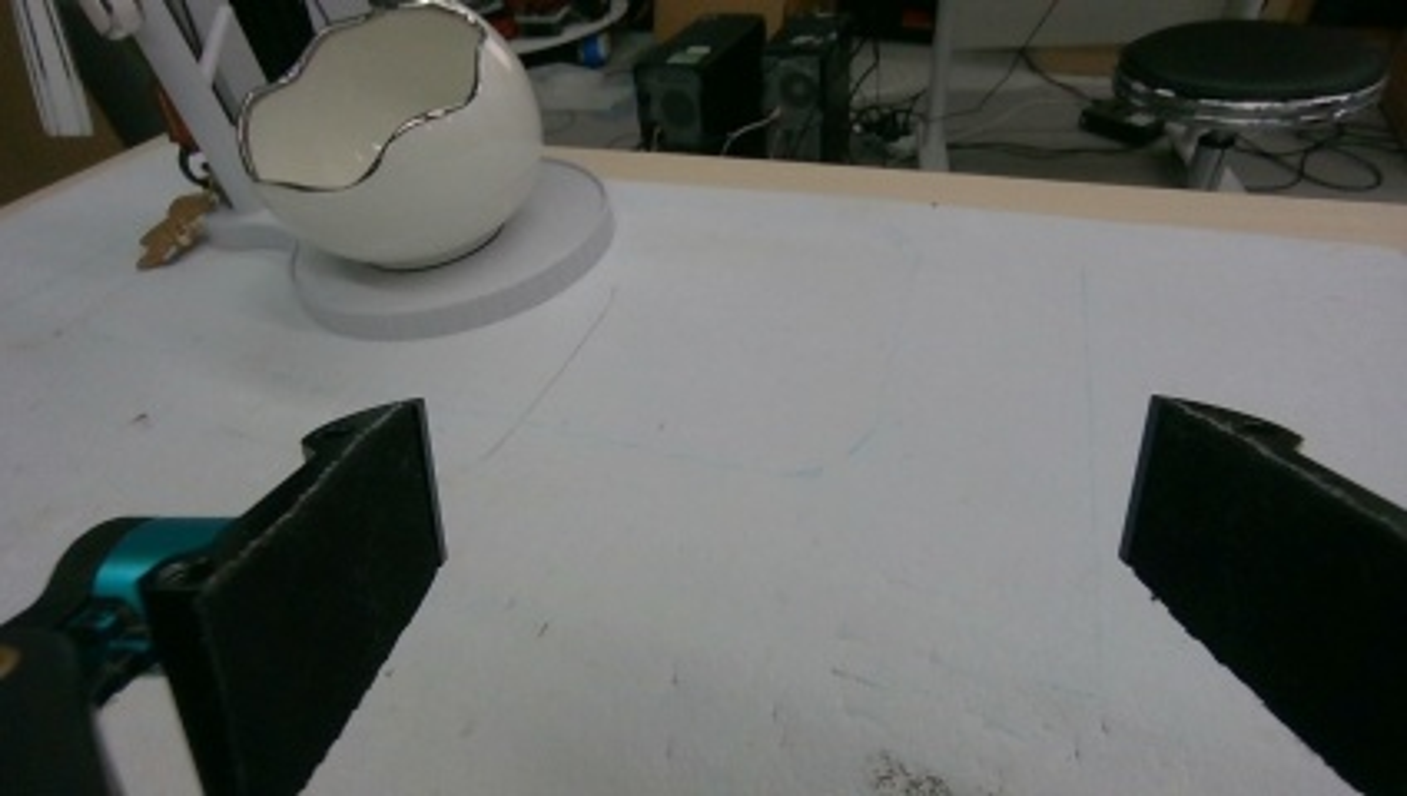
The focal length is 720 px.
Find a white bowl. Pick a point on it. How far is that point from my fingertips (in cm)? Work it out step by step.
Where the fingertips would meet: at (761, 439), depth ~ 11.2 cm
White bowl: at (389, 197), depth ~ 29.6 cm
Ahead = object depth - fingertip depth = 29.6 - 11.2 = 18.4 cm
Right of the fingertips ~ -13.8 cm
Down from the fingertips ~ -8.9 cm
Straight-line distance = sqrt(ahead**2 + right**2 + down**2) = sqrt(18.4**2 + (-13.8)**2 + (-8.9)**2) = 24.7 cm
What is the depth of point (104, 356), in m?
0.345
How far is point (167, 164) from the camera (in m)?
0.529
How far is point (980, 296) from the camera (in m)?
0.311
